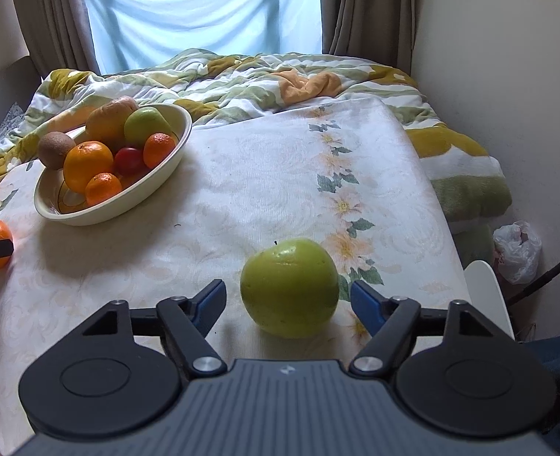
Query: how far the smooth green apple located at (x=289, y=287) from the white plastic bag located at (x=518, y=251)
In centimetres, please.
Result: 63.3
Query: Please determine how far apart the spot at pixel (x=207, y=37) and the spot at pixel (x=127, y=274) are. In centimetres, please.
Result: 143.2
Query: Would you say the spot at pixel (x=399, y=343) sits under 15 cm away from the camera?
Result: yes
